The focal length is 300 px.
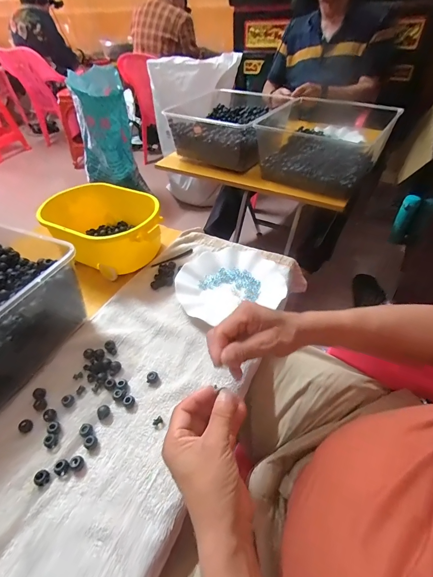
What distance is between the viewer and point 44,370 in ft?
1.437

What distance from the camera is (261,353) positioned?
335mm

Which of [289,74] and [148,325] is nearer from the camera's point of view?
[148,325]

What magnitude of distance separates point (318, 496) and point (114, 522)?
0.684 ft

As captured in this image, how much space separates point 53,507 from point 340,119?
1413mm

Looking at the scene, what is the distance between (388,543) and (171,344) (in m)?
0.328

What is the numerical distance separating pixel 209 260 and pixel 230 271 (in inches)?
1.88

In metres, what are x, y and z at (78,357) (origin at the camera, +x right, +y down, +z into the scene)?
(-0.207, 0.103, 0.452)

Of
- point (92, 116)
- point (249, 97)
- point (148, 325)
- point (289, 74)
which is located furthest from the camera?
point (289, 74)

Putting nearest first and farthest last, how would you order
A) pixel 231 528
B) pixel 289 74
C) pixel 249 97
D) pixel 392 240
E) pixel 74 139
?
1. pixel 231 528
2. pixel 249 97
3. pixel 392 240
4. pixel 289 74
5. pixel 74 139

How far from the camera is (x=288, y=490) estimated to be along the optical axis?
364 mm

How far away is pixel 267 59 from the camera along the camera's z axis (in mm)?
1500

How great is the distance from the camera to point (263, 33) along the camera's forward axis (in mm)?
1419

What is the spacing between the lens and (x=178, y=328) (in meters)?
0.481

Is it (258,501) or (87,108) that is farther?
(87,108)

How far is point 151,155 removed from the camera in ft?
7.683

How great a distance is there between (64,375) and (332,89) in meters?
1.405

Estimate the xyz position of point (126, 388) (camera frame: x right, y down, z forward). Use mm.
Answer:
(-123, 137, 415)

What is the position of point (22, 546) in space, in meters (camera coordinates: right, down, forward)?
(-0.195, 0.260, 0.304)

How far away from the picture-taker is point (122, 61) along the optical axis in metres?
1.807

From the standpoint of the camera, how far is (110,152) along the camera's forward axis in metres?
1.482

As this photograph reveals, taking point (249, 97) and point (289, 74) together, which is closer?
point (249, 97)

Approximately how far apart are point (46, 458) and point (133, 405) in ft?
0.363
